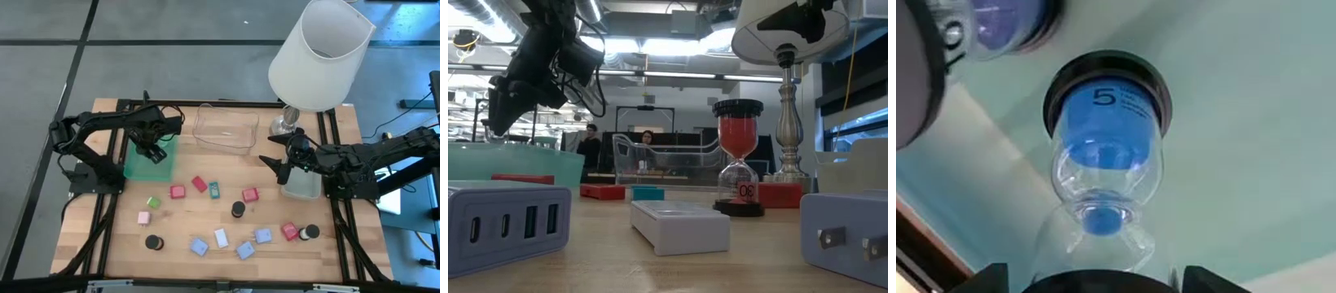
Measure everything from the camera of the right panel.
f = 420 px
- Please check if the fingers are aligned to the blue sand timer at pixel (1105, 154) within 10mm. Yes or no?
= No
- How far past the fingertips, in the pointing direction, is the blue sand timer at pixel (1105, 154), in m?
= 0.025
